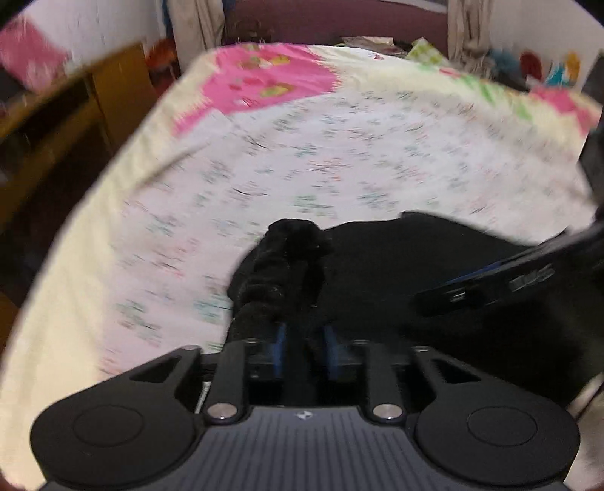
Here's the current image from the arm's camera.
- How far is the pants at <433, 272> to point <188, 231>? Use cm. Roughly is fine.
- 25 cm
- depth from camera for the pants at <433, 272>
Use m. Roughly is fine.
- 0.23 m
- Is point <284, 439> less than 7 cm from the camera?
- yes
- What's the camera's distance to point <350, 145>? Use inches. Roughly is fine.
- 15 in
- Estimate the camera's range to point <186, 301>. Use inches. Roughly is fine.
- 9 in
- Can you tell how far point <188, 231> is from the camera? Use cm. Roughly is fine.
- 28 cm
